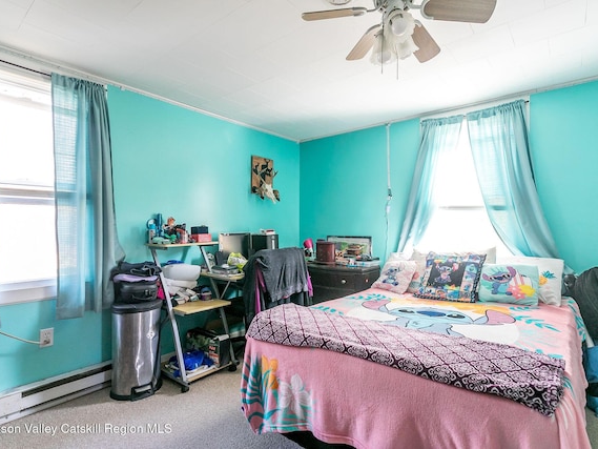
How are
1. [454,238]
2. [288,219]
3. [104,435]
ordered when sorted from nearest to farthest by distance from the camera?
[104,435] < [454,238] < [288,219]

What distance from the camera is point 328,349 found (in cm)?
147

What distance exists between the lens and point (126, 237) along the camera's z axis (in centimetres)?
281

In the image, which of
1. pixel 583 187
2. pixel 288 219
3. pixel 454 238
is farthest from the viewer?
pixel 288 219

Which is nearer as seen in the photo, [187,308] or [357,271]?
[187,308]

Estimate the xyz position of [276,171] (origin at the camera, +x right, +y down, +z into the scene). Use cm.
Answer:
(-28, -68, 417)

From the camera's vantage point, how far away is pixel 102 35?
6.78 feet

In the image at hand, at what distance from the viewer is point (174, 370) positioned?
265 cm

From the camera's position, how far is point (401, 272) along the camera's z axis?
2.83 meters

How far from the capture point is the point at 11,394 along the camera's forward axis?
2.16 meters

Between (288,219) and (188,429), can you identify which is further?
(288,219)

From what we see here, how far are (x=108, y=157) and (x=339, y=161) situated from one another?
255cm

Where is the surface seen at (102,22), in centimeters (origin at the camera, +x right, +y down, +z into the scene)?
(-115, -119, 193)

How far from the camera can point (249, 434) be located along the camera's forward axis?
194 cm

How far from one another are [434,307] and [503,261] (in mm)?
1014

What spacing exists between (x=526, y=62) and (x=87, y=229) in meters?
3.51

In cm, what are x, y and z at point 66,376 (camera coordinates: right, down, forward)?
(-170, 112, 243)

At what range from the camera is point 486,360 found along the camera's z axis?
122 cm

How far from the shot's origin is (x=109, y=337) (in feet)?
8.88

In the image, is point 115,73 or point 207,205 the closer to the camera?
point 115,73

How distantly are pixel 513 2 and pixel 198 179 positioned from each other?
2829mm

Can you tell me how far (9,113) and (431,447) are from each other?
10.5ft

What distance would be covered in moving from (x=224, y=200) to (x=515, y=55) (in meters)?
2.86
